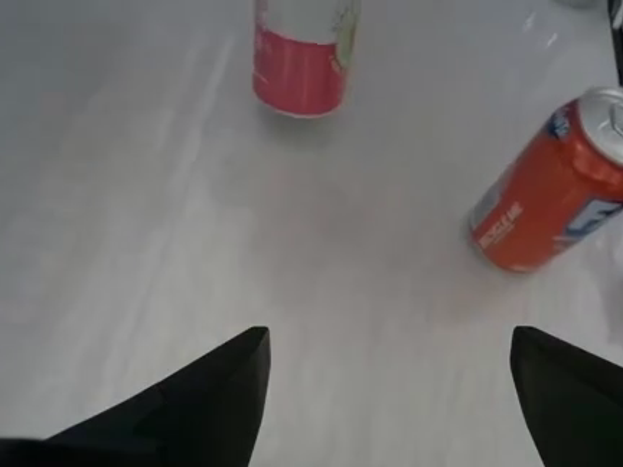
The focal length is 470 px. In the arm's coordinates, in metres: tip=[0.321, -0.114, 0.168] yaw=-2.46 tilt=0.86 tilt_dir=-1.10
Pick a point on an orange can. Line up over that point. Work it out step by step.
Orange can: at (568, 182)
Where the gripper would land: (293, 440)
Error right in the image ~ 0.125 m
Error up in the image ~ 0.118 m
Image right, in the arm's axes = (cos(yaw), sin(yaw)) = (cos(-2.46), sin(-2.46)) = (-0.777, -0.630)
Image up, in the arm's axes = (-sin(yaw), cos(yaw)) = (0.630, -0.777)
Move = error right * image right + error up * image up = 0.125 * (-0.777, -0.630) + 0.118 * (0.630, -0.777) = (-0.023, -0.170) m
Target = tip + move = (0.321, -0.114) + (-0.023, -0.170) = (0.298, -0.284) m
Distance to move = sqrt((-0.023)**2 + (-0.170)**2) = 0.172 m
Already lined up (within 0.02 m)? 0.172 >= 0.02, so no
